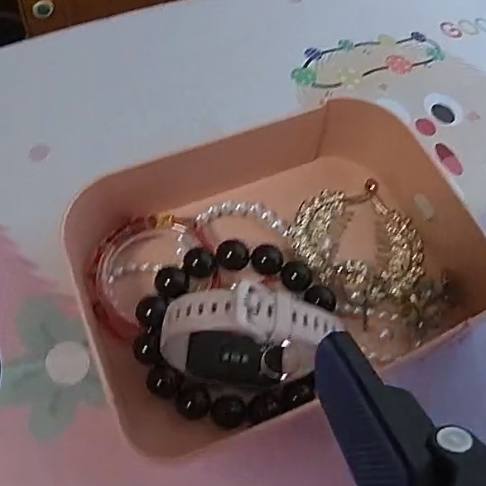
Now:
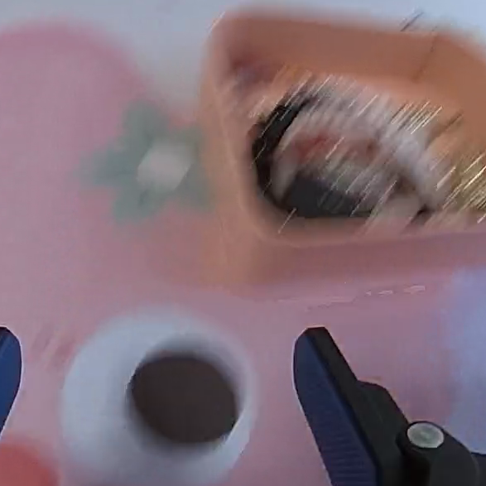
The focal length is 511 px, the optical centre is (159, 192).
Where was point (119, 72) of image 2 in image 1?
[7, 262]
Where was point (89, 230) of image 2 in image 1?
[16, 448]
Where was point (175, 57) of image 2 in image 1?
[57, 223]
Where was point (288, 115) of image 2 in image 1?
[162, 301]
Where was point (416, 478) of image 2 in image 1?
on the gripper
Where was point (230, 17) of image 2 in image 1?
[83, 196]
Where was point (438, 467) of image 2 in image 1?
on the gripper
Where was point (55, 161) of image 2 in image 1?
out of view
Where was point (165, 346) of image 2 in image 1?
out of view
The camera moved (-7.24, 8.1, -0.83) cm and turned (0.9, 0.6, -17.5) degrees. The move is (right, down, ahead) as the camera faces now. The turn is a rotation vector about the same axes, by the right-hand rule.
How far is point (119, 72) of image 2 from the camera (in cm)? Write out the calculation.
In image 1: (7, 262)
Lens distortion: too large to triangulate
Estimated depth ≈ 27.5 cm
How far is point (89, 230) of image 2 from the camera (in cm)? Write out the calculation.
In image 1: (16, 448)
Lens distortion: too large to triangulate
Estimated depth ≈ 21.6 cm
